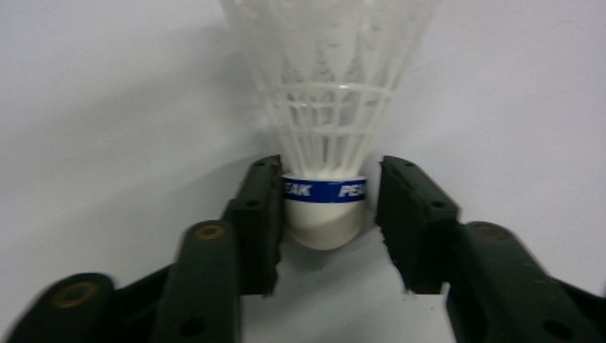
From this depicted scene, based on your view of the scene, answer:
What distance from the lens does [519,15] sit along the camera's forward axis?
0.121 meters

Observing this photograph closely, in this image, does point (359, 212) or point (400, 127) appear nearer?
point (359, 212)

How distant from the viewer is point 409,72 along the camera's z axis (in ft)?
0.377

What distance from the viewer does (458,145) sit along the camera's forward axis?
0.112 m

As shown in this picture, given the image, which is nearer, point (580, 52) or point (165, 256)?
point (165, 256)

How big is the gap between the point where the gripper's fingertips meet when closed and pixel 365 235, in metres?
0.020

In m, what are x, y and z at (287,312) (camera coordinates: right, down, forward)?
(-0.004, 0.046, 0.101)

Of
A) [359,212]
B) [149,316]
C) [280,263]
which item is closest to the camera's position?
[149,316]

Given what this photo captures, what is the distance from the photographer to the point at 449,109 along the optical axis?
0.374ft

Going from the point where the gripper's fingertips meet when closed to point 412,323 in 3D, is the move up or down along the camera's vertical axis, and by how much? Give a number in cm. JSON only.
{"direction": "down", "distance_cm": 4.5}

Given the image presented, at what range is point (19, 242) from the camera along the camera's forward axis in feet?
0.321

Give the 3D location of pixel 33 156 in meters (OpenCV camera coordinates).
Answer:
(-0.089, -0.005, 0.101)

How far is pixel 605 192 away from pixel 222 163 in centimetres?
14.0

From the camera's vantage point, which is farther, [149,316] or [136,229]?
[136,229]

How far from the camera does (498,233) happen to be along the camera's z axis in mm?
65

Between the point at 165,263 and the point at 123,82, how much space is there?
6.4 cm

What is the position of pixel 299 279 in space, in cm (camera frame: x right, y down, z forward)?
(-0.1, 3.6, 10.3)

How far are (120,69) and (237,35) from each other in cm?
4.3

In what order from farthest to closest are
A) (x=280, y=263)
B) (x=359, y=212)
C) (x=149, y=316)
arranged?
(x=280, y=263), (x=359, y=212), (x=149, y=316)

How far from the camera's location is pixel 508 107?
0.116m

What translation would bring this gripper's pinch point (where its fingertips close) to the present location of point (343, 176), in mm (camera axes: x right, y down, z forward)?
(0, -5, -33)

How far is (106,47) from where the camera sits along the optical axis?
10.8cm

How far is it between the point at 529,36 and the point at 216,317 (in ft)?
0.482

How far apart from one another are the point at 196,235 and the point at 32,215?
7.3 centimetres

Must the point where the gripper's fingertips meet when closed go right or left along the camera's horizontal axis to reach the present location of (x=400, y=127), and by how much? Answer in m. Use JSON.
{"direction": "right", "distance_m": 0.025}

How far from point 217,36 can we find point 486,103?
103 millimetres

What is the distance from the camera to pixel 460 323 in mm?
61
